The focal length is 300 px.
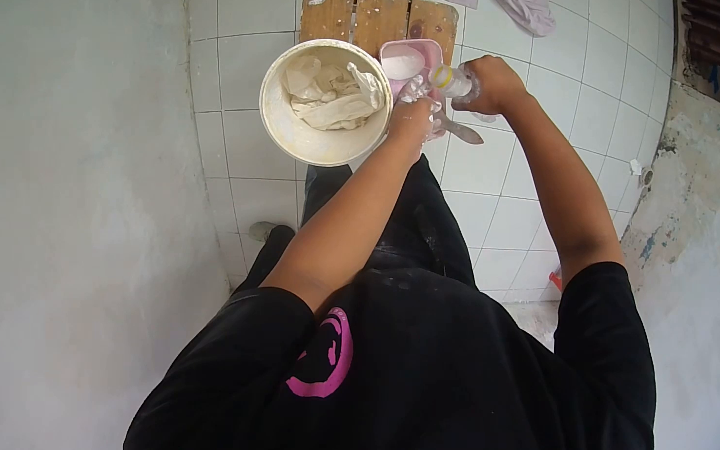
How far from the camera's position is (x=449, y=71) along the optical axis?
39.3cm

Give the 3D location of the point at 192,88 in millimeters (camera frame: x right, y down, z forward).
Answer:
(-659, -550, 978)

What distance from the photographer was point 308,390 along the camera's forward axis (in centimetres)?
18.1

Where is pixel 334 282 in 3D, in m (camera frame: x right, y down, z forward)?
(-0.027, 0.063, 0.326)

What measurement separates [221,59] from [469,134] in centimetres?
97.3

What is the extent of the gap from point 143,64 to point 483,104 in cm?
91.4

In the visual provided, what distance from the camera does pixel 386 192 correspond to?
1.187 feet

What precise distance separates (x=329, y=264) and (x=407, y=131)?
19.0 centimetres

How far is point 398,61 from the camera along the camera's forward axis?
50.6cm

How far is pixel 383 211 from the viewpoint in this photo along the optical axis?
0.367 m

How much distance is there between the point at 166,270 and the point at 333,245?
2.916 feet

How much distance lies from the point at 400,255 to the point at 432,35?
41.9cm

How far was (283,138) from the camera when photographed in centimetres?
43.3

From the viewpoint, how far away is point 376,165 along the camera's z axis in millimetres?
355

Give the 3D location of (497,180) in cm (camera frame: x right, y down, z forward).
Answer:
(61.9, -19.6, 123.7)

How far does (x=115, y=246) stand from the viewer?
2.084ft

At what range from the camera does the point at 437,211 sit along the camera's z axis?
0.639m
